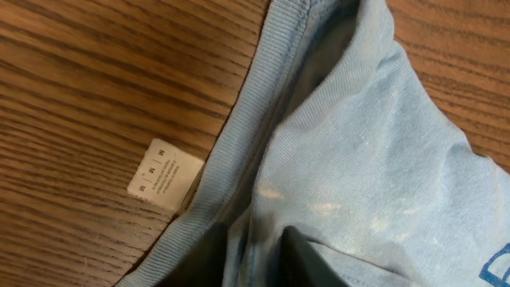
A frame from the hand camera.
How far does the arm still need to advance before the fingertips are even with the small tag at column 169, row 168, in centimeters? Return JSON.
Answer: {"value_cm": 2.4}
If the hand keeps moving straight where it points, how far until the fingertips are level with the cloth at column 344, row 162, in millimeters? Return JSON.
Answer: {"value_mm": 26}
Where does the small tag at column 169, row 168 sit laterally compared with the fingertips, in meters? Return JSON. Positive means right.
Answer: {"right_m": -0.036}
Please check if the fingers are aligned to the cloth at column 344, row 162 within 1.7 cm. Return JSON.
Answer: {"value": false}
